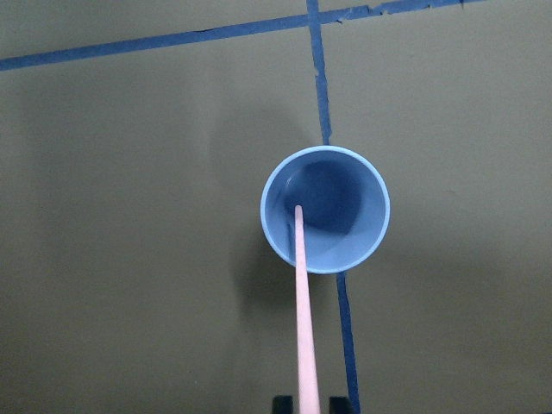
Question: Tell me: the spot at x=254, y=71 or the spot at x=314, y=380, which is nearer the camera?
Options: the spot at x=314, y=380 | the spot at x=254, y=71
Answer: the spot at x=314, y=380

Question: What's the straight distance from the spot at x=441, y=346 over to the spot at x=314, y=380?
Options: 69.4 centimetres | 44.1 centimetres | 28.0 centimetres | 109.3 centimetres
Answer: 28.0 centimetres

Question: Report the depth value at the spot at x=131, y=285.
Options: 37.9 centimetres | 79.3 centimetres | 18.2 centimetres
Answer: 37.9 centimetres

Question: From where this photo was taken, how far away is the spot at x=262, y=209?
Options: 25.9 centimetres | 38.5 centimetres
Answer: 25.9 centimetres

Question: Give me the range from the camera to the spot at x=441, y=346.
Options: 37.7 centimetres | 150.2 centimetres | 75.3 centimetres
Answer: 37.7 centimetres

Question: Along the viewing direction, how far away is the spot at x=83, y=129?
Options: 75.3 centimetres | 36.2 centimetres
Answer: 36.2 centimetres

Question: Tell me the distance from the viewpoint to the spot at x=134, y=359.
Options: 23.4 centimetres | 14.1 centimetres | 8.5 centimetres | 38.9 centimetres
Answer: 38.9 centimetres

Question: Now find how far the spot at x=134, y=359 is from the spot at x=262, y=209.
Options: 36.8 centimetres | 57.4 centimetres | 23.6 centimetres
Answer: 23.6 centimetres

